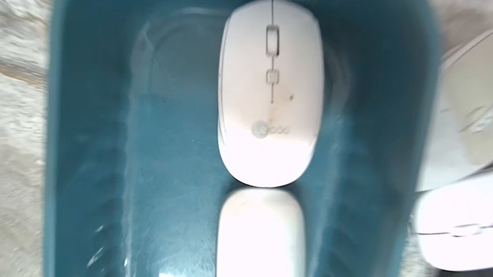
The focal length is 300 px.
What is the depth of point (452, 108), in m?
0.156
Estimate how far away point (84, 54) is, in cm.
14.5
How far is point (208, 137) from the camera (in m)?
0.195
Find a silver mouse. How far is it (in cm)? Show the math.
Location: (259, 268)
Endpoints: (216, 270), (306, 273)
Apparent span = √((306 - 216)² + (273 - 270)²) = 90 px
True span ≈ 5.6 cm
Distance = focal length × true span / apparent span = 300 × 5.6 / 90 = 18.7 cm
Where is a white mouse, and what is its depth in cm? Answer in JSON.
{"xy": [272, 93], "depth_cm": 16.0}
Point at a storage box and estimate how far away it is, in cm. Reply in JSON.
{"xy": [76, 138], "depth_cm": 14.8}
